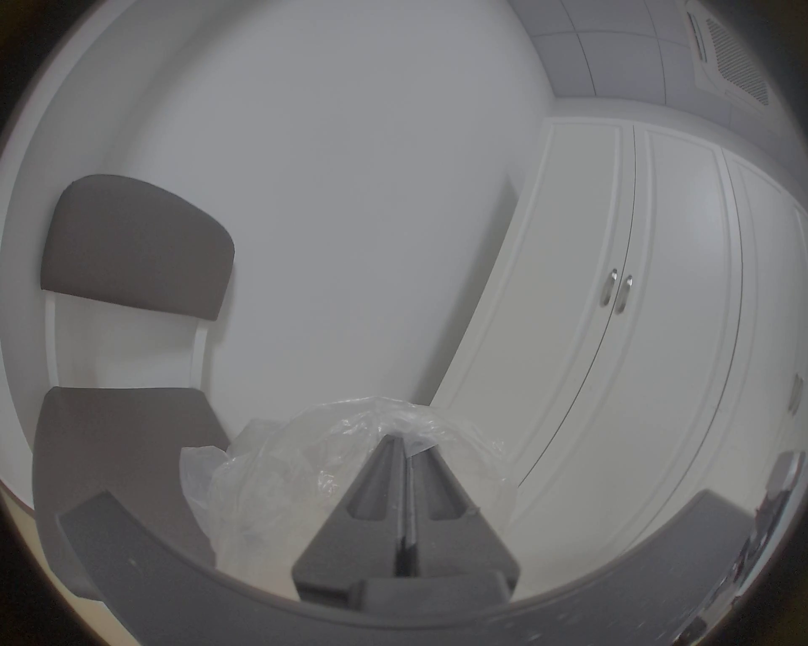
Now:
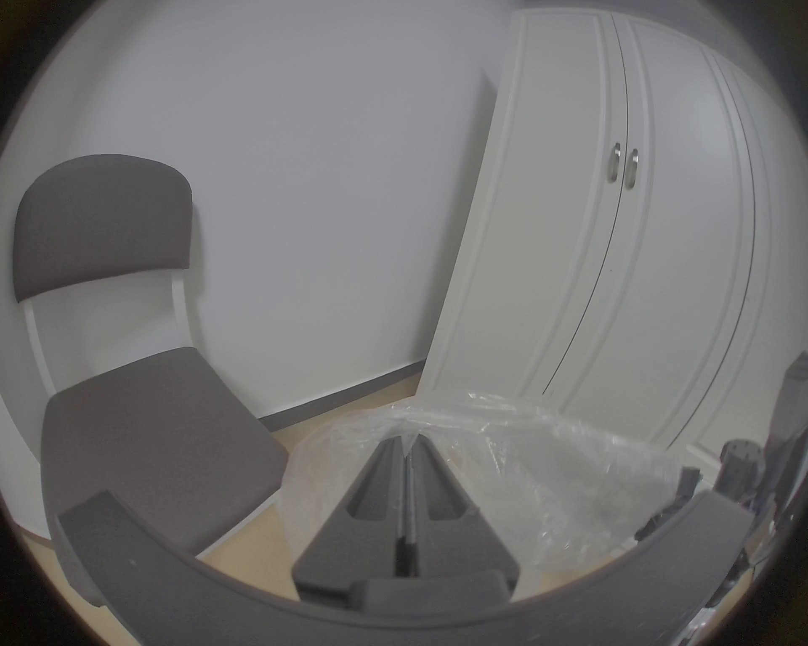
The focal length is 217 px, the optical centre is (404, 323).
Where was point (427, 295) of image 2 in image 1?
[422, 376]
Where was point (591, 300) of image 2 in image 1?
[570, 411]
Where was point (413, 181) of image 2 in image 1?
[428, 275]
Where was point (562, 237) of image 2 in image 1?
[551, 352]
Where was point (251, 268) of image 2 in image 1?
[271, 332]
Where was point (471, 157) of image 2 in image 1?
[483, 255]
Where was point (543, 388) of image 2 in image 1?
[517, 484]
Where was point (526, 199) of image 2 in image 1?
[525, 313]
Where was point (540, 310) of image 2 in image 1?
[522, 414]
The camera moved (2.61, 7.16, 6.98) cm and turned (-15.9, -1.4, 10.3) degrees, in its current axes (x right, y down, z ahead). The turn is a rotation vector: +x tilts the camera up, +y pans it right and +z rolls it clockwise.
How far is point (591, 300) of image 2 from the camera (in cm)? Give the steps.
In image 1: (570, 411)
Lens distortion: too large to triangulate
Depth ≈ 41.4 cm
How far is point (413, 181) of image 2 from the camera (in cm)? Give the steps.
In image 1: (428, 275)
Lens distortion: too large to triangulate
Depth ≈ 65.4 cm
